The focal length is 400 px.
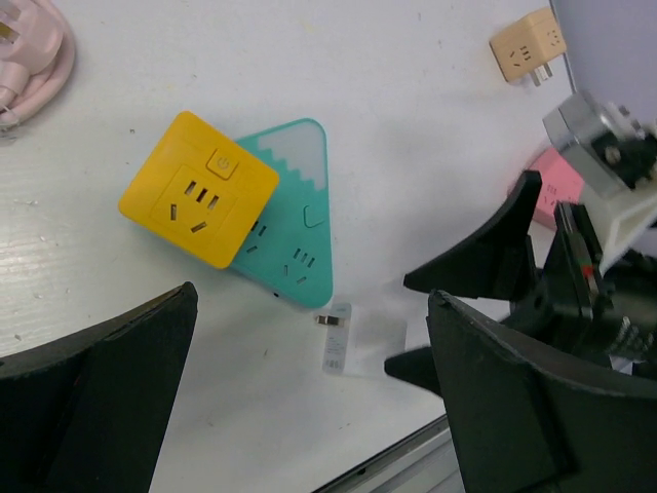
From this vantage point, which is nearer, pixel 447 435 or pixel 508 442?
pixel 508 442

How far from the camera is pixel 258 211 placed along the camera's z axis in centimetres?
20.8

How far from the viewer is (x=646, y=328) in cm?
19.7

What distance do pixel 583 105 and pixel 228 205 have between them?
174mm

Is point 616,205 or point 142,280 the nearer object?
point 616,205

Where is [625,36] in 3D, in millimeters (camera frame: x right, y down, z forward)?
(436, -310, 581)

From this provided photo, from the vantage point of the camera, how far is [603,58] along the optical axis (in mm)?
609

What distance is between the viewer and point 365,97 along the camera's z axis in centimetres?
37.6

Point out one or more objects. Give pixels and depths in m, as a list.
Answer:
- teal triangular socket (293, 221): 0.277 m
- yellow cube socket (198, 203): 0.196 m

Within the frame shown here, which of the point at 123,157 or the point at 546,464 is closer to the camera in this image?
the point at 546,464

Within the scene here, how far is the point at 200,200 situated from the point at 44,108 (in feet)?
0.45

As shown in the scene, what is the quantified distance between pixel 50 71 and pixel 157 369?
8.56 inches

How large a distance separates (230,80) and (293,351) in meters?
0.21

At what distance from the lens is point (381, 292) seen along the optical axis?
355 mm

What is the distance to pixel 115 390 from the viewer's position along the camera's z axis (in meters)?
0.09

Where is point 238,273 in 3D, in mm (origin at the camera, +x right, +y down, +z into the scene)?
(-64, 18, 291)

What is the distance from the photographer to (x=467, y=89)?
45.5cm

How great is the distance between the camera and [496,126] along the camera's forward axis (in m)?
0.47
